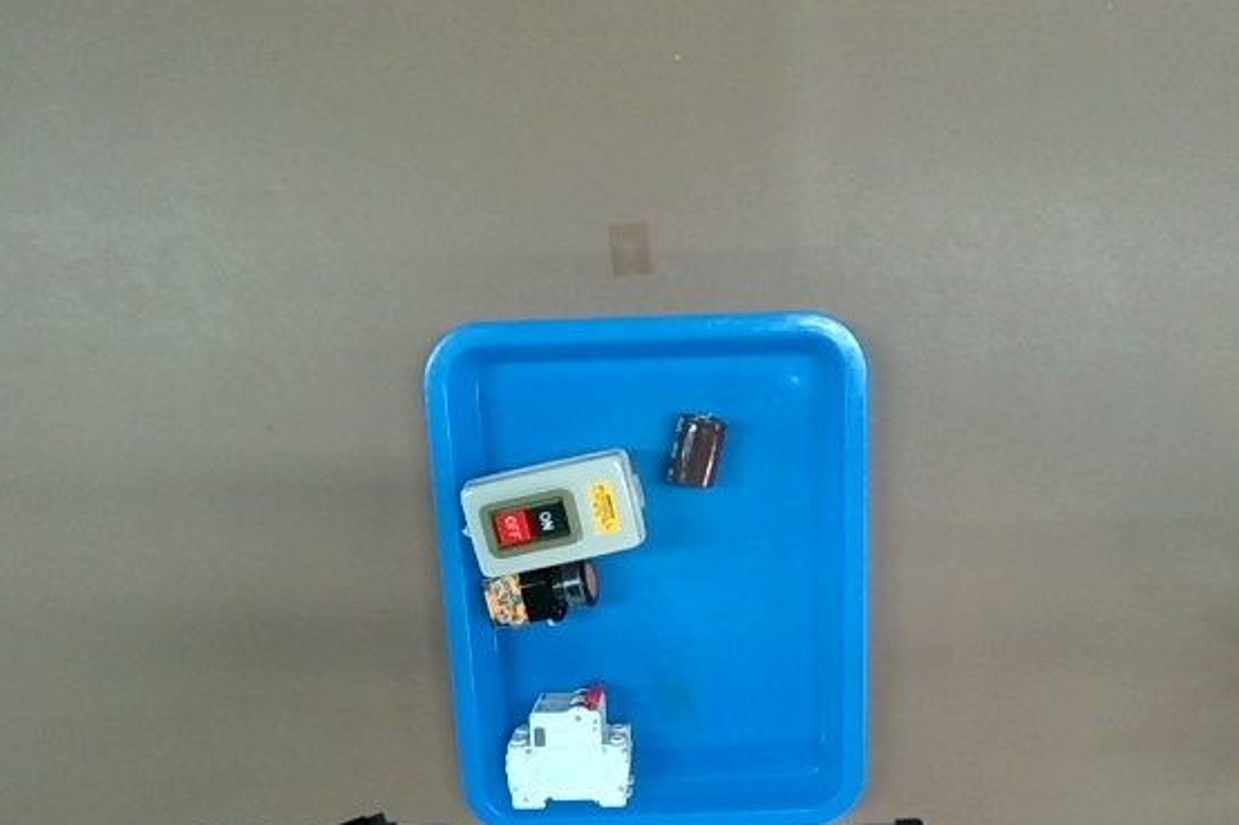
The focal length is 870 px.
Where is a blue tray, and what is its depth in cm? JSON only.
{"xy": [725, 631], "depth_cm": 57.8}
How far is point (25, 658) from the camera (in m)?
0.58
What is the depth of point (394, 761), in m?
0.59
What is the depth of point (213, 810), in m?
0.60
